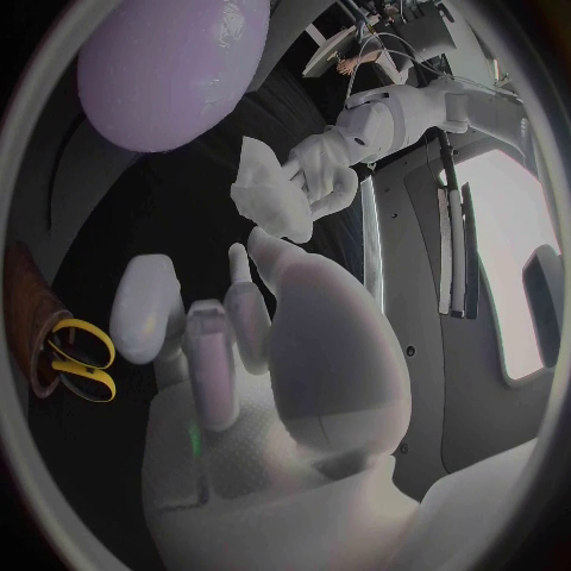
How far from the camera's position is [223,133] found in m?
0.72

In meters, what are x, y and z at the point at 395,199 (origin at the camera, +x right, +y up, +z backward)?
(1.660, 0.995, -1.850)

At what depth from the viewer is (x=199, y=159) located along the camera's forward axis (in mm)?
610

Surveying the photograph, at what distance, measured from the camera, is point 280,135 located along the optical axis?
3.547 ft

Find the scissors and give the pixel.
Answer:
(77,357)

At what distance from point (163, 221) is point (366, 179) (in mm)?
3227

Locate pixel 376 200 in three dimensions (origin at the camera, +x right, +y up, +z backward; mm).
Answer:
(1514, 1074, -2147)

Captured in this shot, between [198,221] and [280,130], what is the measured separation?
102.6cm

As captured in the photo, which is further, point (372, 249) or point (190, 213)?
point (372, 249)

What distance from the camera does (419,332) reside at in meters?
1.09

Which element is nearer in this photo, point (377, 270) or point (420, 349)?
point (420, 349)

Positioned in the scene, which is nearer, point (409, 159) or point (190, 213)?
point (190, 213)

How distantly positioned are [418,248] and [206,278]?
1.99 m

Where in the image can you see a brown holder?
(26, 313)

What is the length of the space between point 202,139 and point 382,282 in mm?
1885

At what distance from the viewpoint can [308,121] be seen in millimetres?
1548

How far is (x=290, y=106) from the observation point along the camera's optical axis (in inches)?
53.38

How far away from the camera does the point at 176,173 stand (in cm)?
53.2

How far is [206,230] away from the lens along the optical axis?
1.961 feet
